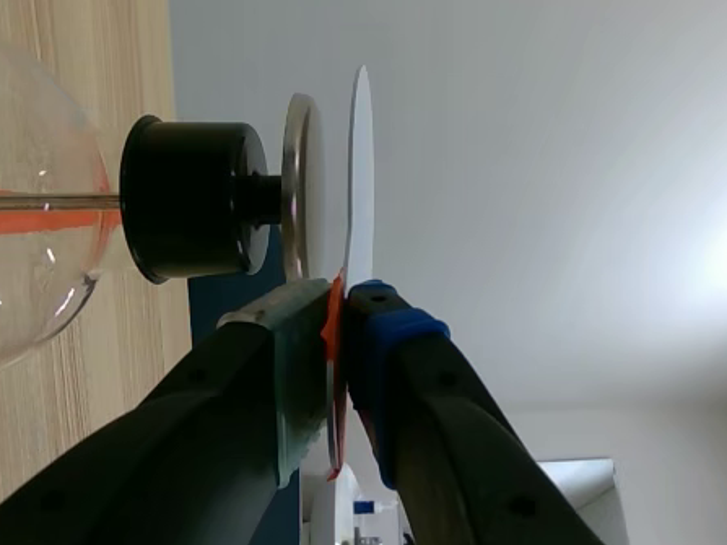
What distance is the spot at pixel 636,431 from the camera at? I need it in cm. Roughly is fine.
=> 283 cm
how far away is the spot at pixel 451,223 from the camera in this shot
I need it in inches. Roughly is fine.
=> 69 in
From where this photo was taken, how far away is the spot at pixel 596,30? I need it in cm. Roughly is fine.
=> 122 cm
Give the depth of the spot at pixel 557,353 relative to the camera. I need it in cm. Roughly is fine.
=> 243 cm
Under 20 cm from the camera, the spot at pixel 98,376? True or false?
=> false
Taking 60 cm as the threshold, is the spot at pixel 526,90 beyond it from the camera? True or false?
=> true
